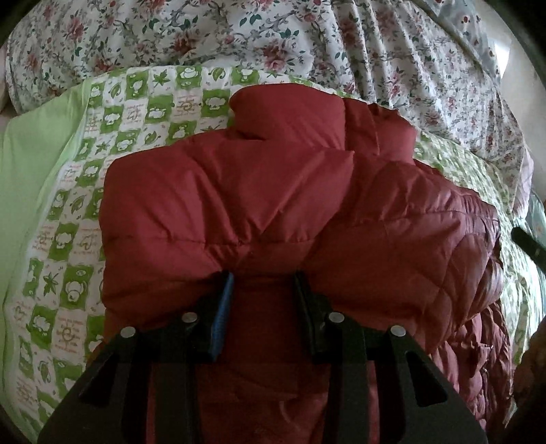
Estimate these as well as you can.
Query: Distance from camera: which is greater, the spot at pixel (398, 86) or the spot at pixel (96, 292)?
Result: the spot at pixel (398, 86)
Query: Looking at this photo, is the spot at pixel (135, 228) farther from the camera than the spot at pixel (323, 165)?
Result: no
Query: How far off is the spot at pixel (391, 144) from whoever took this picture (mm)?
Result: about 219 mm
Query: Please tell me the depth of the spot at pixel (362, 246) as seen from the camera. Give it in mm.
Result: about 112 mm
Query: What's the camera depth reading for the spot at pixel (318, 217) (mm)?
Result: about 119 mm
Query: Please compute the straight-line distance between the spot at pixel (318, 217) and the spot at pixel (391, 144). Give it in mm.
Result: about 193 mm
